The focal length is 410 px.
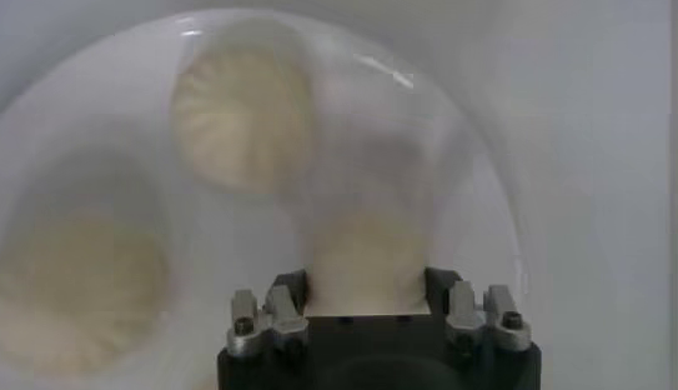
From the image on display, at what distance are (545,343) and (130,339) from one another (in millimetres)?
264

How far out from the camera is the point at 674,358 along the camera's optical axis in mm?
292

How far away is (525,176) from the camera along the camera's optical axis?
28.3cm

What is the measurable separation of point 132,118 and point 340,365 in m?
0.184

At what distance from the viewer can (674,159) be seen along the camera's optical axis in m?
0.302

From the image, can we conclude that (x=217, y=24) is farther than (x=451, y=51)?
No

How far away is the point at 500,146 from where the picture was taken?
282 millimetres

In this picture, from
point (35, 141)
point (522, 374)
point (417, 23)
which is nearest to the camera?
point (522, 374)

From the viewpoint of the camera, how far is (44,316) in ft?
0.727

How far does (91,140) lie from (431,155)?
199 mm

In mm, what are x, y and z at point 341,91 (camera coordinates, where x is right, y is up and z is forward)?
(2, 64, 256)

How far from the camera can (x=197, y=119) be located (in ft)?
0.808

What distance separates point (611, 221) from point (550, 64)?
12.4cm

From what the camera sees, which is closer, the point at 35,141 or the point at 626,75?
the point at 35,141

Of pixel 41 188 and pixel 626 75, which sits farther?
pixel 626 75

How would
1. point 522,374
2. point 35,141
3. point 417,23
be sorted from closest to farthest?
point 522,374
point 35,141
point 417,23

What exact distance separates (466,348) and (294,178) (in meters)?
0.151

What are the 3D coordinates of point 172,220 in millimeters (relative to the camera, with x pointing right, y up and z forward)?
(-98, -15, 246)

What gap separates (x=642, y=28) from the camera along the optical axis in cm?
30.5

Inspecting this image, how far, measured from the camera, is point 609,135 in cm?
29.5

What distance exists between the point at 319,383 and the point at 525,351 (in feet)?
0.239

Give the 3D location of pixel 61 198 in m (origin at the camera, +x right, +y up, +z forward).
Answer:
(-0.153, -0.002, 0.231)

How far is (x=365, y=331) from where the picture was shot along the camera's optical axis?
15.6 centimetres
